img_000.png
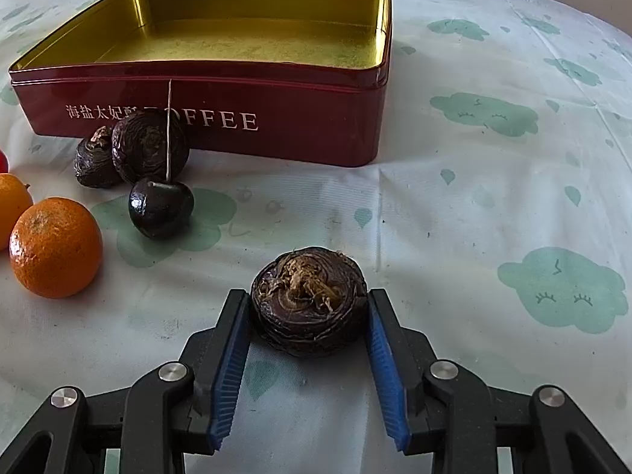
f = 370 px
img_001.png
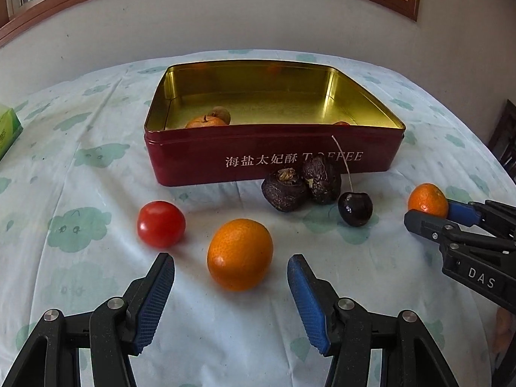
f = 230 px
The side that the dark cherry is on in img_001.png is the right.
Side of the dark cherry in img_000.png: left.
